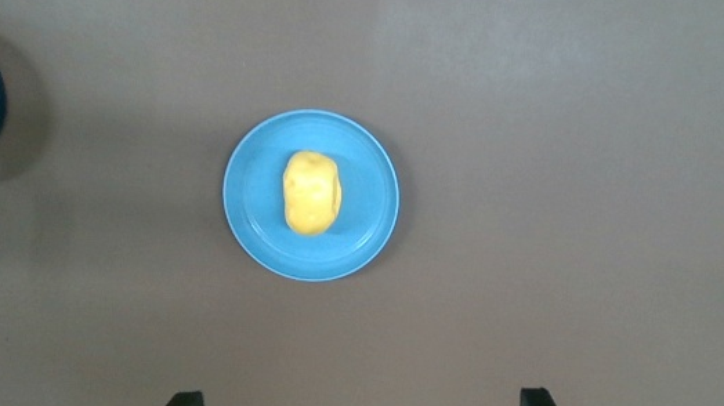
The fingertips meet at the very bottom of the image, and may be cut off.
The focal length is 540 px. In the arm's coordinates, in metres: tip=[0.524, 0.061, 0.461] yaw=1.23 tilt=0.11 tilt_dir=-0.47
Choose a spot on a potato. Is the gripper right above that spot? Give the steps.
Potato: pixel (312, 194)
Where the gripper would land: (390, 168)
Offset right in the image ≈ -0.082 m
Offset up in the image ≈ -0.021 m
Image right, in the arm's axes = (cos(yaw), sin(yaw)) = (cos(1.23), sin(1.23)) = (0.334, 0.942)
Image up, in the arm's axes = (-sin(yaw), cos(yaw)) = (-0.942, 0.334)
Move = offset right × image right + offset up × image up = -0.082 × (0.334, 0.942) + (-0.021) × (-0.942, 0.334) = (-0.008, -0.084) m
Target = tip + move = (0.524, 0.061) + (-0.008, -0.084) = (0.516, -0.023) m
Distance to move = √((-0.008)² + (-0.084)²) = 0.084 m
Lined up (within 0.02 m)? 0.084 ≥ 0.02, so no
